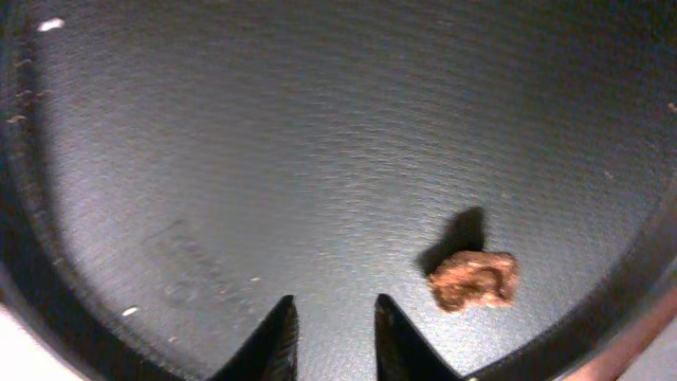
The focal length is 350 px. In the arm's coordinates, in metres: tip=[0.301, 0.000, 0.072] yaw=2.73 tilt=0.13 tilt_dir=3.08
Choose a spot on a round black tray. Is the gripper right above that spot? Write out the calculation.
Round black tray: pixel (266, 139)
Where the gripper would land: (319, 194)
Offset right in the image: about -0.023 m
Offset up in the image: about 0.028 m
Image right, in the arm's axes = (cos(yaw), sin(yaw)) = (cos(2.73), sin(2.73)) = (-0.916, 0.400)
Image up, in the arm's axes = (-sin(yaw), cos(yaw)) = (-0.400, -0.916)
Move = offset right * image right + offset up * image up = -0.023 * (-0.916, 0.400) + 0.028 * (-0.400, -0.916) = (0.010, -0.035) m
New position = tip + move = (0.301, 0.000) + (0.010, -0.035) = (0.311, -0.035) m
Length of the move = sqrt(0.010^2 + (-0.035)^2) = 0.036 m
Lined up (within 0.02 m)? 0.036 >= 0.02, so no
